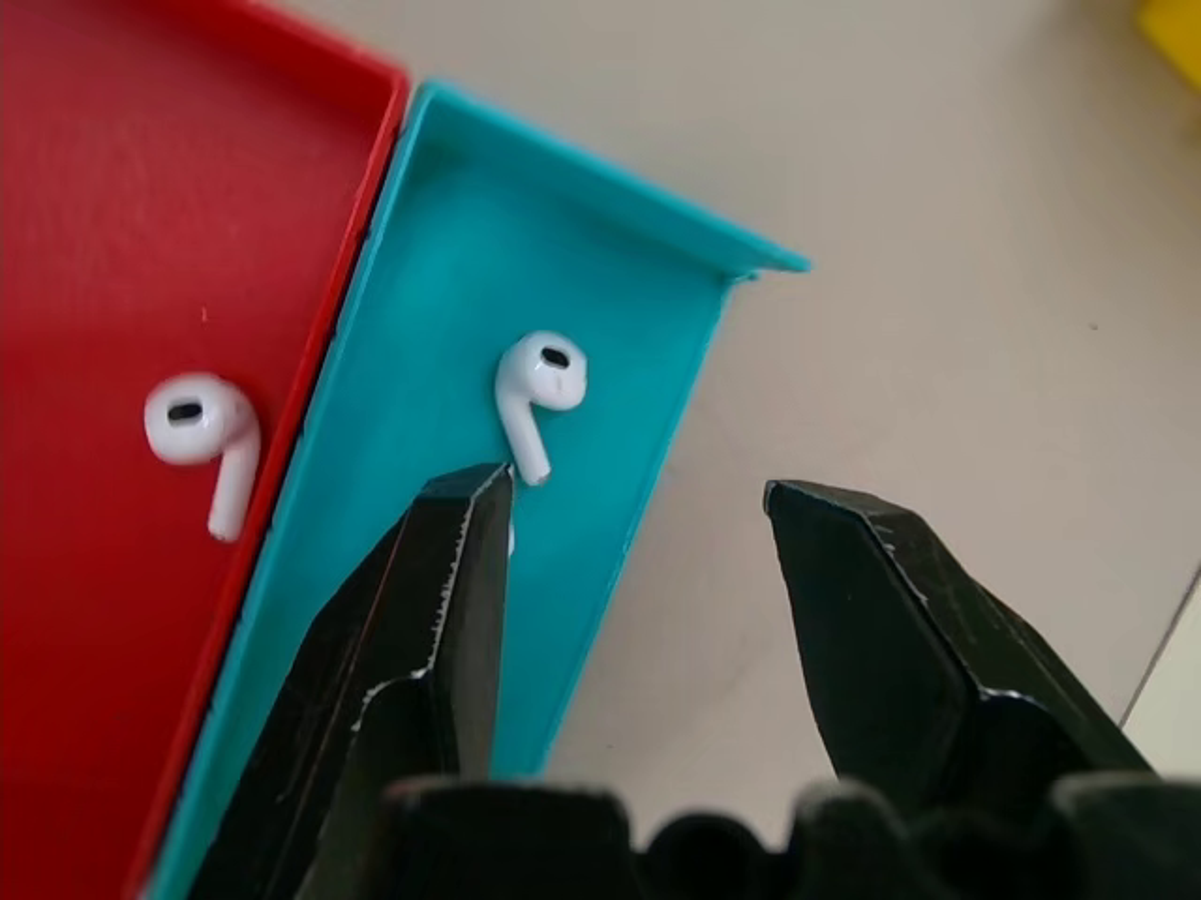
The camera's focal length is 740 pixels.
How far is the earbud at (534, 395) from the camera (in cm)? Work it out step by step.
Physical size ≈ 2.5 cm
Edge pixels: (510, 450), (560, 337)
Size in the image = √((560 - 510)² + (450 - 337)²) = 124 px
Distance = focal length × physical size / size in the image = 740 × 2.5 / 124 = 14.9 cm
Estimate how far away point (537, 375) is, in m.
0.14
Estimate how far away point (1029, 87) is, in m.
0.17
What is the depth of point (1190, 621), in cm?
22.3
